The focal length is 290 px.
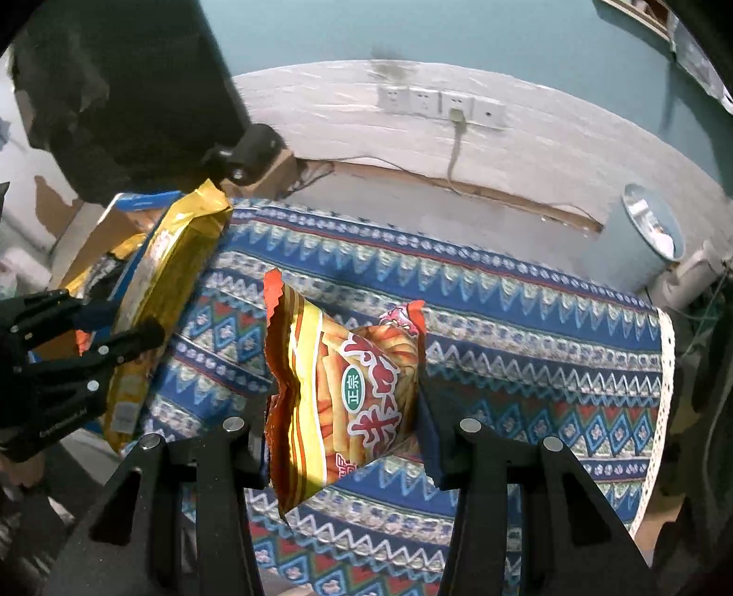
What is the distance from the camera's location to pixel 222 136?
30.39 inches

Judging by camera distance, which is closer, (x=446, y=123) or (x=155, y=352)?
(x=155, y=352)

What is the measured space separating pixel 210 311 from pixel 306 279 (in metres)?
0.122

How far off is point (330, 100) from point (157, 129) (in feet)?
1.686

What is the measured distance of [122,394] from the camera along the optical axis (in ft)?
0.463

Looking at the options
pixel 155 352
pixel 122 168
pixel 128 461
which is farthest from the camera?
pixel 122 168

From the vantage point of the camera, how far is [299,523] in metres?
0.206

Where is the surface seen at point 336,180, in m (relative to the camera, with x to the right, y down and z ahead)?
(-0.102, -0.404, 0.935)

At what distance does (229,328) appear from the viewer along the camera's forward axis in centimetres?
30.2

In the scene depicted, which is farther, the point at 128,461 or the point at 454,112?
the point at 454,112

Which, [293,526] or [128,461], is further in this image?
[293,526]

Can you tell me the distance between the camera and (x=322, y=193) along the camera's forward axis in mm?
919

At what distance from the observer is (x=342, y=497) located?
224mm

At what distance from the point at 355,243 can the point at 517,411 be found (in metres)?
0.255

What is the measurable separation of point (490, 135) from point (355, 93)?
0.387 meters

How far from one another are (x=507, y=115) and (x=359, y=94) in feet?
1.325

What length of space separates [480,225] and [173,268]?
806mm

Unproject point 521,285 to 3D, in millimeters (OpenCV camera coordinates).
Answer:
(168, -14, 281)

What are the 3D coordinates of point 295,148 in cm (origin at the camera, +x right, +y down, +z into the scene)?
(-25.2, -54.2, 92.5)

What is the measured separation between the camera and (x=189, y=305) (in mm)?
322

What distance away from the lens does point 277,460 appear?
0.074 metres

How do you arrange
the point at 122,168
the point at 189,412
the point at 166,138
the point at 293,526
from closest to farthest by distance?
the point at 293,526 → the point at 189,412 → the point at 122,168 → the point at 166,138

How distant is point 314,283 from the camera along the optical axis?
32.5 cm
